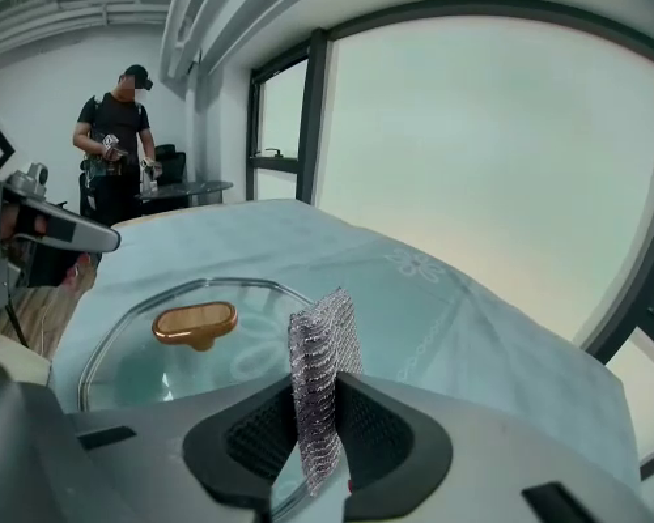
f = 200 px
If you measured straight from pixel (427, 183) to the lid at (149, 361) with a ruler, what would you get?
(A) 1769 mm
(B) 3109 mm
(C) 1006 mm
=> C
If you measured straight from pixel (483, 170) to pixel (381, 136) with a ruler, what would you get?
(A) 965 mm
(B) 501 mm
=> B
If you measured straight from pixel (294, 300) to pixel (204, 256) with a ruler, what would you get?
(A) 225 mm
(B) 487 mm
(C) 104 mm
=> A
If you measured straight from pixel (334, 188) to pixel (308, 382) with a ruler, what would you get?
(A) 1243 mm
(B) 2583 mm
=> A
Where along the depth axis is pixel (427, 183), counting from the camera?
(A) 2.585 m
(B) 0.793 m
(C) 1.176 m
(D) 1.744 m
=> B
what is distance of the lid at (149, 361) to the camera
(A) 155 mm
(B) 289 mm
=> A
